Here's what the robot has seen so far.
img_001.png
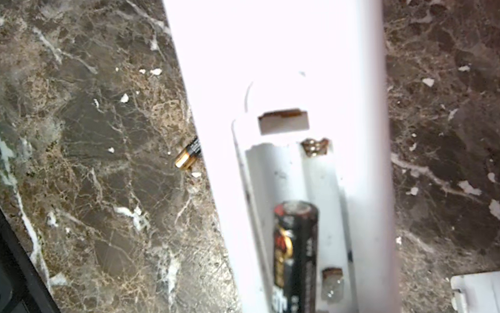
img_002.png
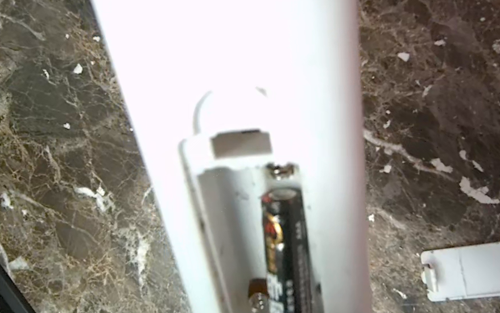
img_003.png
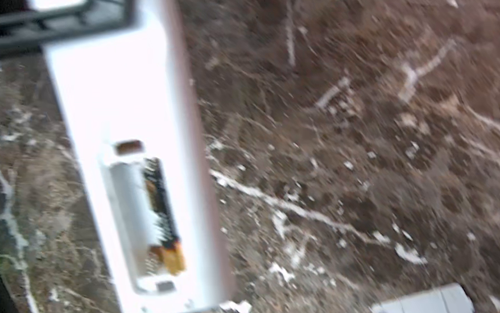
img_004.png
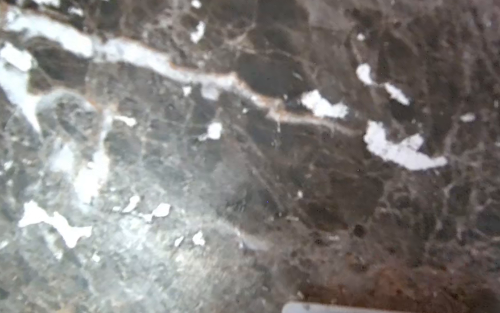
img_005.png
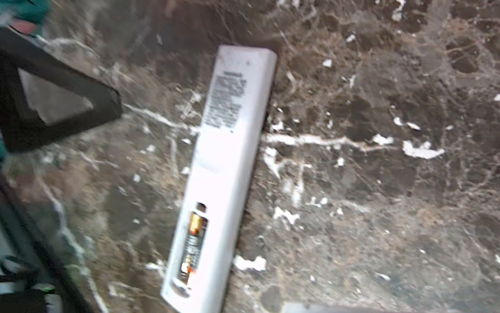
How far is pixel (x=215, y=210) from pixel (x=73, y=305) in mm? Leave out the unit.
232

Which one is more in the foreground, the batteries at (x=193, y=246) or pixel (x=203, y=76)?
batteries at (x=193, y=246)

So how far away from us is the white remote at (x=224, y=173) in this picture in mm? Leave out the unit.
263

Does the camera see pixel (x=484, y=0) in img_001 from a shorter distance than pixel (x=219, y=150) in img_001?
Nope.

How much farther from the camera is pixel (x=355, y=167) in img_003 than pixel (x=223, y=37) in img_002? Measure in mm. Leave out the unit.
234

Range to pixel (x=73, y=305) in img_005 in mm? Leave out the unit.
407

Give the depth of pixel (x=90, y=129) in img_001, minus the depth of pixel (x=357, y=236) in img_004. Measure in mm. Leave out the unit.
205

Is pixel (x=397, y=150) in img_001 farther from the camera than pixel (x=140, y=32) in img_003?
Yep.

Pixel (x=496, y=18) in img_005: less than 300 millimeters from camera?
Yep.

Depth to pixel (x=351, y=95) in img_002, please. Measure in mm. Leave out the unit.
71

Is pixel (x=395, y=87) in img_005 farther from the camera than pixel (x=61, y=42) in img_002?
Nope.

